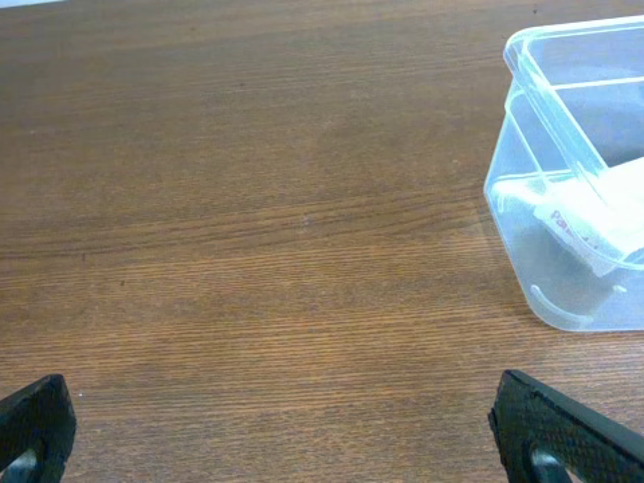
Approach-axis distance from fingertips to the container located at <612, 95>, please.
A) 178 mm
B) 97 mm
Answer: A)
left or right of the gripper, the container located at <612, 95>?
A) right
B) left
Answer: A)
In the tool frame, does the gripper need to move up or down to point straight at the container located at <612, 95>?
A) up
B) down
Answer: A)
